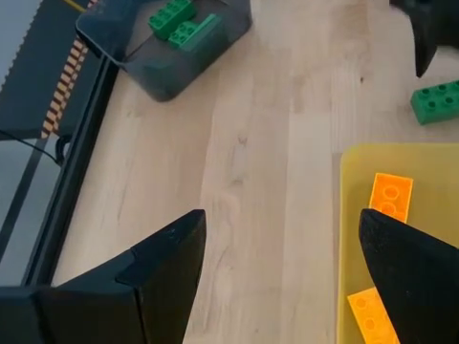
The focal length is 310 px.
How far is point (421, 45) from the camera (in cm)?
22.9
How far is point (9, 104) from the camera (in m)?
1.675
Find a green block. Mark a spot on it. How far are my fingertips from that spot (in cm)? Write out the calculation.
Where the fingertips would meet: at (282, 229), depth: about 11.0 cm
Green block: at (449, 100), depth: about 29.9 cm
Ahead = object depth - fingertip depth = 29.9 - 11.0 = 18.9 cm
Right of the fingertips: about 18.1 cm
Down from the fingertips: about -9.2 cm
Straight-line distance = sqrt(ahead^2 + right^2 + down^2) = sqrt(18.9^2 + 18.1^2 + (-9.2)^2) = 27.7 cm
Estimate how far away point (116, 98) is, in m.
0.416
